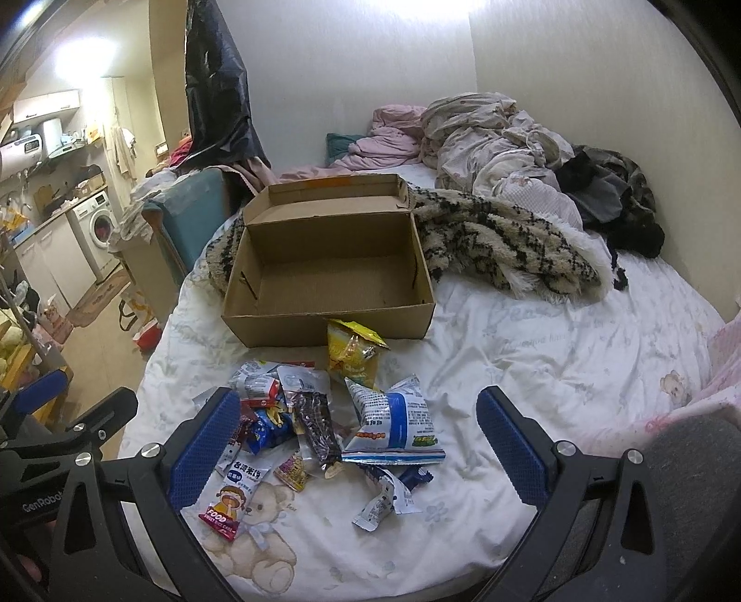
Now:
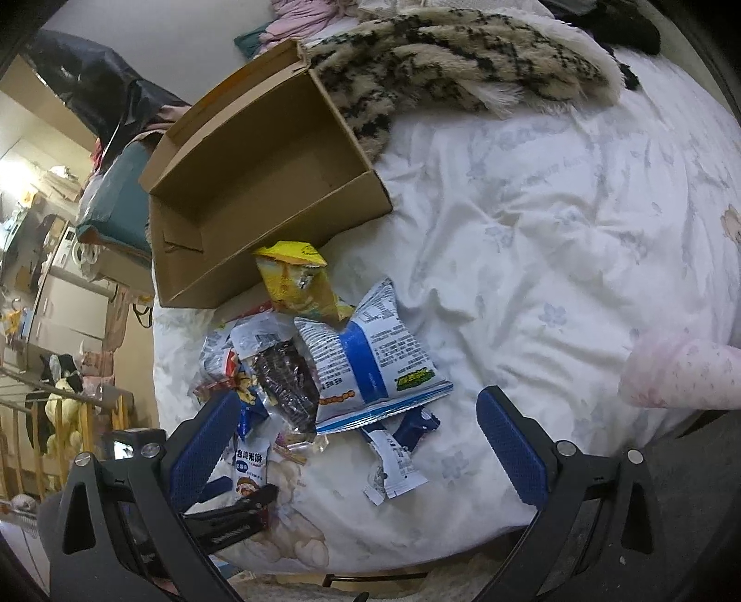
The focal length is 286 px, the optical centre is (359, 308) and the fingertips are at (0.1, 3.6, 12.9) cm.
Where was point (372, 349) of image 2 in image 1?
[407, 410]
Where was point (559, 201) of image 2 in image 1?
[539, 359]
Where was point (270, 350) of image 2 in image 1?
[309, 394]
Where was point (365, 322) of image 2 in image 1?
[404, 393]
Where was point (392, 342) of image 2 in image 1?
[419, 412]
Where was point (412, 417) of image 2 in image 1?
[412, 471]
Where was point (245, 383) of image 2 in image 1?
[278, 409]
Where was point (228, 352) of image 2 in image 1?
[272, 380]
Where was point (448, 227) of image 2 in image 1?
[463, 359]
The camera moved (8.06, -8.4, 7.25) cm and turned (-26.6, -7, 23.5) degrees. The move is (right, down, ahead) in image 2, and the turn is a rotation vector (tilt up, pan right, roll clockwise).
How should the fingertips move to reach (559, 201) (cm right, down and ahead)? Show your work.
In image 1: (539, 359)
Lens distortion: too large to triangulate
Depth ≈ 19.8 cm
Right of the camera ≈ 18.1 cm
Down from the camera ≈ -9.7 cm
From the fingertips = (right, down, depth) - fingertips = (18.1, -9.7, 19.8) - (0.1, 3.6, 12.9) = (18.0, -13.3, 6.9) cm
Between the fingers? no
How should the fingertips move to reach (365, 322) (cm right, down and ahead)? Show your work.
In image 1: (404, 393)
Lens distortion: small
Corrected for the turn = (404, 393) rotated by (26.6, 7, -23.5) degrees = (443, 228)
Parallax in y = 228 - 322 = -94 px
Pixels from centre = 228 - 308 = -80 px
Depth = (focal length * move down - pixels from centre * move ahead) / parallax = (286 * (-8.4) - (-80) * 7.25) / (-94) = (-2402.4 - (-580)) / (-94) = -1822.4 / (-94) = 19.4 cm
Right of the camera = (x - centre x) * depth / focal length = (365 - 359) * 19.4 / 286 = 0.4 cm
Down from the camera = (y - centre y) * depth / focal length = (322 - 308) * 19.4 / 286 = 0.9 cm
From the fingertips = (right, down, depth) - fingertips = (0.4, 0.9, 19.4) - (0.1, 3.6, 12.9) = (0.3, -2.7, 6.5) cm
Between the fingers? no
